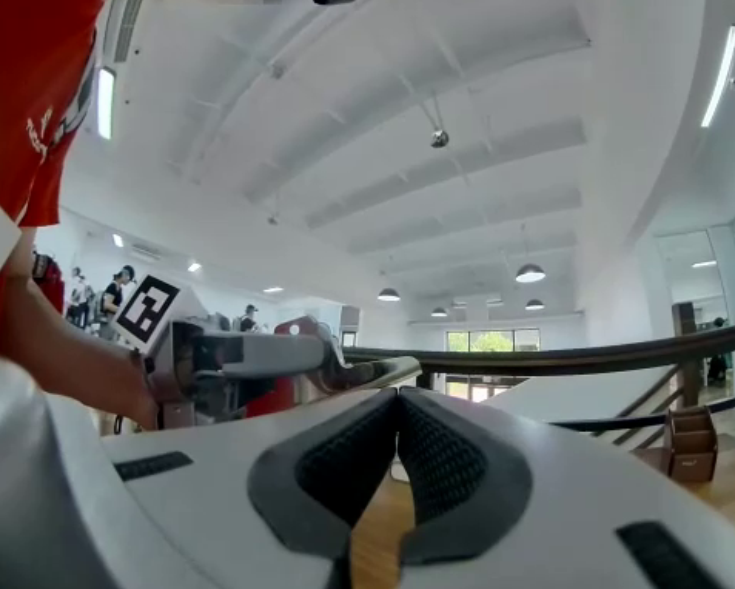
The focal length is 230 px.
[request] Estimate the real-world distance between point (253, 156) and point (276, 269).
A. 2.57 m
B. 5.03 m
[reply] A. 2.57 m
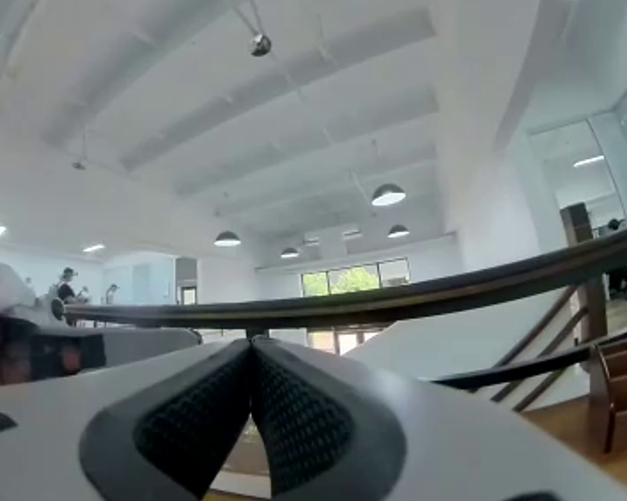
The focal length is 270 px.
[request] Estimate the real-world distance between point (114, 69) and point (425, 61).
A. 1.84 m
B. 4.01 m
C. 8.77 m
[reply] B. 4.01 m
